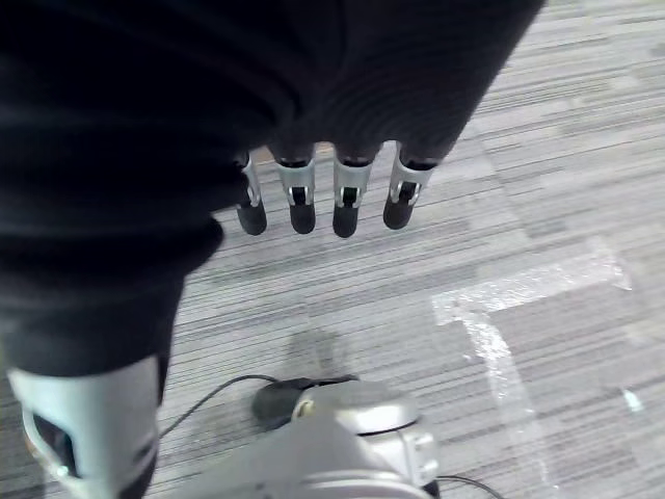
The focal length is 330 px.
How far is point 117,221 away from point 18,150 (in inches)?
1.09

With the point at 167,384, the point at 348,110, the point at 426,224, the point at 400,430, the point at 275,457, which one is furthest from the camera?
the point at 426,224

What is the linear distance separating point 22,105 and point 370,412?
0.286 metres

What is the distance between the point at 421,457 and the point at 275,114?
29.8 centimetres

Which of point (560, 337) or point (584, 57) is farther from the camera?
point (584, 57)

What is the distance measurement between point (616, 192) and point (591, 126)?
168mm

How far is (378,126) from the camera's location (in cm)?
7.7

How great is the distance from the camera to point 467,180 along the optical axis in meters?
0.694

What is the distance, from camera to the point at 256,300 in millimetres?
589

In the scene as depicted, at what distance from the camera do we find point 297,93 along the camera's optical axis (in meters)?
0.059

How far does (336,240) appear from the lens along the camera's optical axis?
2.119 ft

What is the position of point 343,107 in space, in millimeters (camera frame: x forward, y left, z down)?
(68, -5, -33)

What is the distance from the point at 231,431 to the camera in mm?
524

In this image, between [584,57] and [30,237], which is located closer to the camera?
[30,237]

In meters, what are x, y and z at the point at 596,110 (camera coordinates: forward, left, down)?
(0.745, -0.635, -0.351)

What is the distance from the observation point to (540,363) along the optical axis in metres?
0.575

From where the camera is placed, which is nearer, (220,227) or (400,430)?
(220,227)

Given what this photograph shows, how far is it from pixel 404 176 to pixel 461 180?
0.629 m

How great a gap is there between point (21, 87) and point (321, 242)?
23.17 inches

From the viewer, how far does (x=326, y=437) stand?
23.4 cm

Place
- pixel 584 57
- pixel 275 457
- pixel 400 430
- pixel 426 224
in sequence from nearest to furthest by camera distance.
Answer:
pixel 275 457 < pixel 400 430 < pixel 426 224 < pixel 584 57

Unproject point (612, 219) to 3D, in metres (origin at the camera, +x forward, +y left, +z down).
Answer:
(0.659, -0.591, -0.091)

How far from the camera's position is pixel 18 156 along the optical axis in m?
0.069
